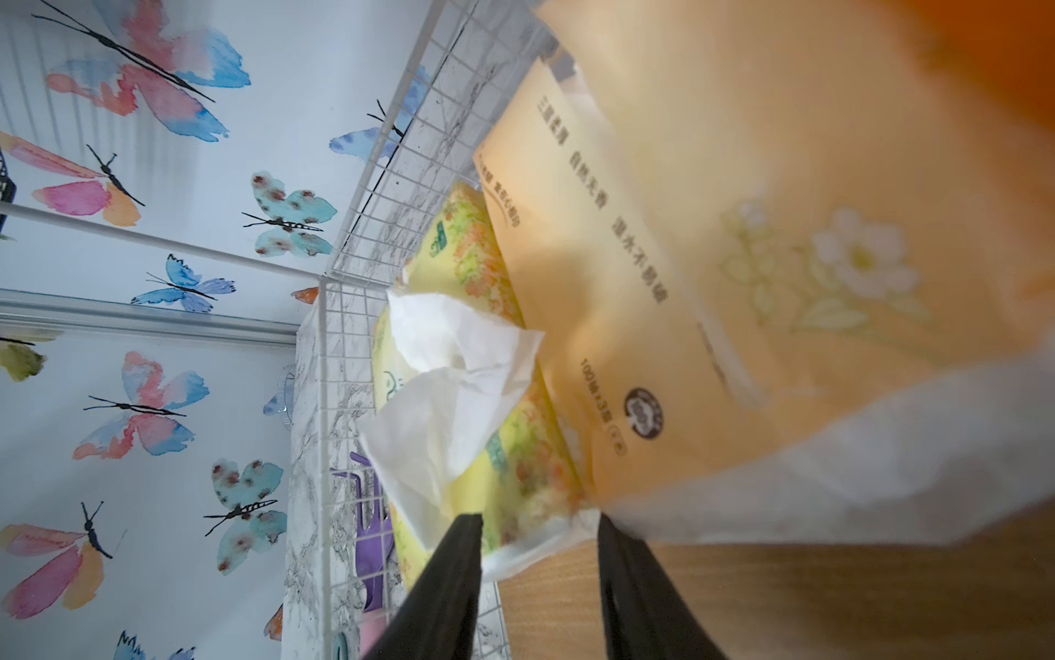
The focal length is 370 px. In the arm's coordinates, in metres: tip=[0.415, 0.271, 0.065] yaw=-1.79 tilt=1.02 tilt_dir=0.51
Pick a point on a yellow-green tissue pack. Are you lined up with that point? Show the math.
Yellow-green tissue pack: at (513, 456)
Going straight down, the gripper lands at: (532, 538)
Error right in the picture ≈ -0.005 m
Error up in the picture ≈ 0.018 m
Picture right, in the arm's axes = (cos(yaw), sin(yaw)) = (cos(-1.79), sin(-1.79)) = (-0.217, -0.976)
Picture up, in the arm's axes = (-sin(yaw), cos(yaw)) = (0.976, -0.217)
Move = error right × picture right + error up × picture up = -0.005 × (-0.217, -0.976) + 0.018 × (0.976, -0.217) = (0.019, 0.001) m
New position = tip + move = (0.415, 0.271) + (0.019, 0.001) = (0.434, 0.272) m
Distance to move = √(0.019² + 0.001²) = 0.019 m
Lined up (within 0.02 m)? 0.019 < 0.02, so yes
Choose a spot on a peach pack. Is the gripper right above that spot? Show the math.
Peach pack: at (713, 256)
Going straight down, the gripper lands at: (532, 538)
Error right in the picture ≈ 0.051 m
Error up in the picture ≈ 0.056 m
Picture right, in the arm's axes = (cos(yaw), sin(yaw)) = (cos(-1.79), sin(-1.79)) = (-0.217, -0.976)
Picture up, in the arm's axes = (-sin(yaw), cos(yaw)) = (0.976, -0.217)
Move = error right × picture right + error up × picture up = 0.051 × (-0.217, -0.976) + 0.056 × (0.976, -0.217) = (0.044, -0.062) m
New position = tip + move = (0.415, 0.271) + (0.044, -0.062) = (0.459, 0.209) m
Distance to move = √(0.044² + (-0.062)²) = 0.076 m
Lined up (within 0.02 m)? 0.076 ≥ 0.02, so no
